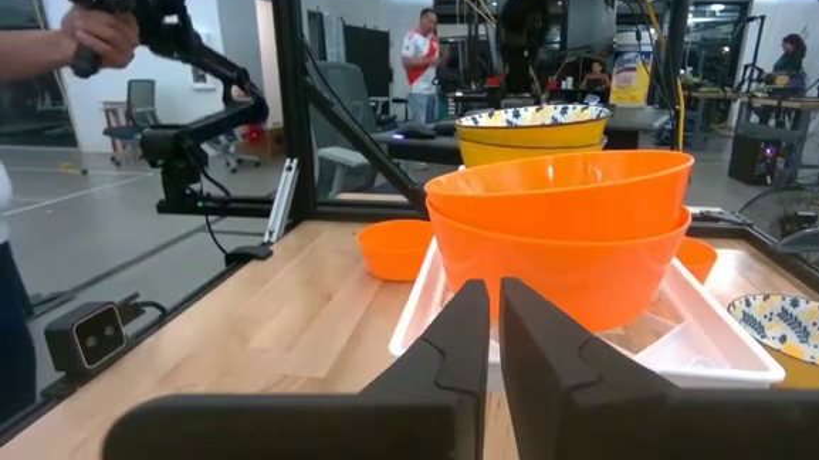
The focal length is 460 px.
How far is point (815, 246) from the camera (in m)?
0.620
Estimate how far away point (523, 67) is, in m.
0.737
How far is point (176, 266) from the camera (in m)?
2.686
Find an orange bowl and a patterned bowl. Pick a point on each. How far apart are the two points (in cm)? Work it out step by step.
Orange bowl: pixel (588, 195), depth ≈ 15.7 cm
Patterned bowl: pixel (815, 334), depth ≈ 40.7 cm
Difference across the image ≈ 30.1 cm
Depth difference = 40.7 - 15.7 = 25.0 cm
Straight-line distance = √(difference across the image² + depth difference²) = √(30.1² + 25.0²) = 39.1 cm
